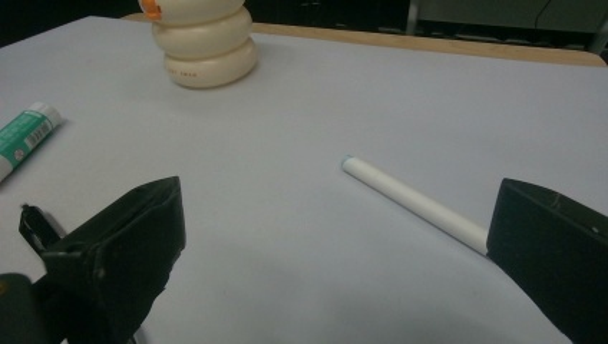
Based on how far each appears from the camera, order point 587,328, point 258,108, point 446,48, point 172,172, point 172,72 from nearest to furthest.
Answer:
point 587,328 → point 172,172 → point 258,108 → point 172,72 → point 446,48

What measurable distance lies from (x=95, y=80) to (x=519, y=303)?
17.72 inches

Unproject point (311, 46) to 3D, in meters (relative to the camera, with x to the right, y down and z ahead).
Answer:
(0.011, -0.160, 0.399)

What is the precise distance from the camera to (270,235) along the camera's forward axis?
0.188 meters

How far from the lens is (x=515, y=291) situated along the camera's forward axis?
152 mm

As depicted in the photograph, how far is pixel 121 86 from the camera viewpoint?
1.159 feet

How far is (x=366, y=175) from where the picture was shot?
21.2cm

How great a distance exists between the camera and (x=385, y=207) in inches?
7.79

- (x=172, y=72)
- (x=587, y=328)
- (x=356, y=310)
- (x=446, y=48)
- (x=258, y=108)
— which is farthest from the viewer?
(x=446, y=48)

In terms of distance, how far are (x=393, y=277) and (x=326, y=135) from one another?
13.1 centimetres

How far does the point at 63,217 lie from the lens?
0.209 meters

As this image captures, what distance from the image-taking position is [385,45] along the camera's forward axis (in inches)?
17.09

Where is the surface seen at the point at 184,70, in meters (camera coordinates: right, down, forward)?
(-0.122, -0.103, 0.316)

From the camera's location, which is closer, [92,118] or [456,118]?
[456,118]

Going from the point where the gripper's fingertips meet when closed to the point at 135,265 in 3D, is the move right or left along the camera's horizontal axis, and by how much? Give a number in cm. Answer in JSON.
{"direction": "left", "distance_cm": 4.4}

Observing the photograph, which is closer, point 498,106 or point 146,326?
point 146,326

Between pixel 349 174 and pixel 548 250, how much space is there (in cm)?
15.4

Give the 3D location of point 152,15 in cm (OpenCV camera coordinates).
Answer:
(-13.7, -14.2, 28.0)

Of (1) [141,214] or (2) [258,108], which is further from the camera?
(2) [258,108]

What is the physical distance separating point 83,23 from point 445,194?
0.660 m

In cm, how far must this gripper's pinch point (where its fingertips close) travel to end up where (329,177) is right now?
11.0

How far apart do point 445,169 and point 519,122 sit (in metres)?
0.093

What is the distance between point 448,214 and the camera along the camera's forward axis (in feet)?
0.595

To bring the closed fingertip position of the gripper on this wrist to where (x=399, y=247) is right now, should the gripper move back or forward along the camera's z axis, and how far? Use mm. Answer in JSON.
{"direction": "forward", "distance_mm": 63}

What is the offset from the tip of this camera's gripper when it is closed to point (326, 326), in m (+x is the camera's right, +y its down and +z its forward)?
(0.002, 0.067, 0.035)

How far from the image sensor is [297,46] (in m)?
0.402

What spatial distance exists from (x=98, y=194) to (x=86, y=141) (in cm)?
8.2
